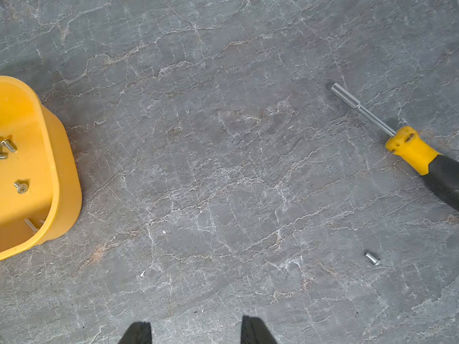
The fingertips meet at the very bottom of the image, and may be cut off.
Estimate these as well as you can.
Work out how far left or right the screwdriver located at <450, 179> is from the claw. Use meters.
right by 0.229 m

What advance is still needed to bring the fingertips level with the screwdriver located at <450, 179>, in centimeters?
about 15.8 cm

